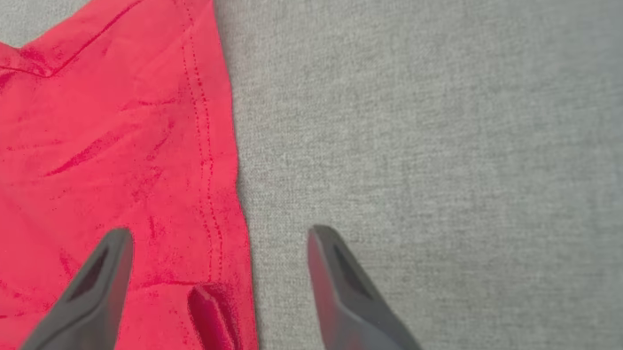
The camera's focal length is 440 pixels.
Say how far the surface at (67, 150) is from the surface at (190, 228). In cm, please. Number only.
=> 7.8
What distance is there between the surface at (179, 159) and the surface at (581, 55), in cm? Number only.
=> 13.6
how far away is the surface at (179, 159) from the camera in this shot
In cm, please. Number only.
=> 17.4
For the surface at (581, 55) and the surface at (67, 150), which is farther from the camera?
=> surface at (67, 150)
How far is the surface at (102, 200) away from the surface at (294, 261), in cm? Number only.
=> 8.9
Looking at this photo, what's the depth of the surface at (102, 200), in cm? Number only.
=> 17.8
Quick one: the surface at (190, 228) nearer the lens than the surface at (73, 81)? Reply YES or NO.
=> YES
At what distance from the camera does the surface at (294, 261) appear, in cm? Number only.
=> 15.6
